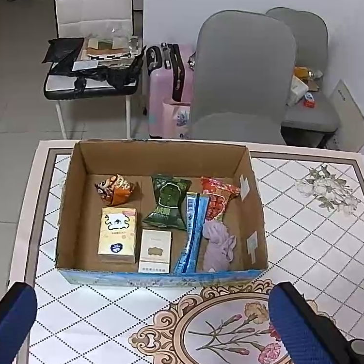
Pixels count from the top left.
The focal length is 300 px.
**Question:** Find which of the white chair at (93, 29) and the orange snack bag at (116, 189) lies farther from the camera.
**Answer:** The white chair.

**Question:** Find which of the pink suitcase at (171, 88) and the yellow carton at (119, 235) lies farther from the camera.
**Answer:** The pink suitcase.

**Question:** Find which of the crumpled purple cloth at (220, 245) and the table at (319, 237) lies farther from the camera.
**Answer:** The table.

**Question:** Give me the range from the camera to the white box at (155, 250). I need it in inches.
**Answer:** Approximately 21.5 inches.

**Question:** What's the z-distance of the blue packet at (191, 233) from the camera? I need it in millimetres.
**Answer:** Approximately 532 millimetres.

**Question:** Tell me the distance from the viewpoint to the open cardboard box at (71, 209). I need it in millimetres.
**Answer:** Approximately 532 millimetres.

